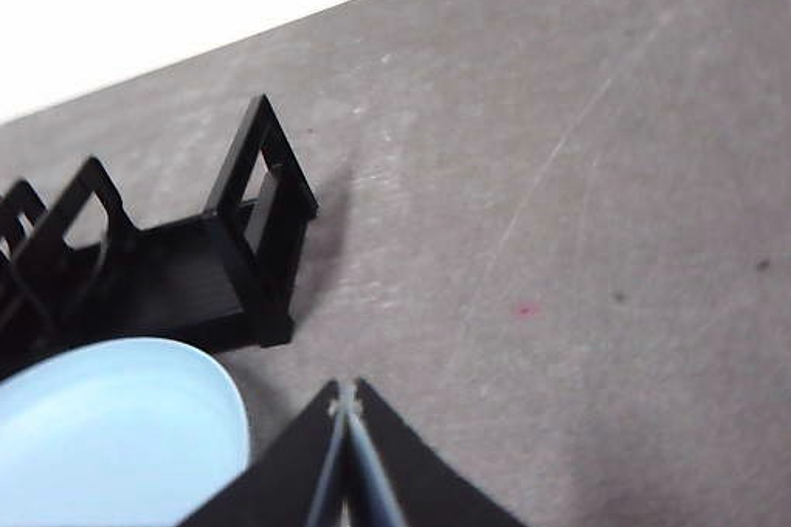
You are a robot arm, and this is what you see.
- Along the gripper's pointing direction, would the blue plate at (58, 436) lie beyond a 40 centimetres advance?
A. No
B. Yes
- A.
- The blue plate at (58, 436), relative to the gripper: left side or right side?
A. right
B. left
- B.
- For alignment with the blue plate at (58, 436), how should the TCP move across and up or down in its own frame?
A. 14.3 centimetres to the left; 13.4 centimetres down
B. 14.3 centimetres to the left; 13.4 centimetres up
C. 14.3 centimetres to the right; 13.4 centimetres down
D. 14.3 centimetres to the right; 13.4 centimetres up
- A.
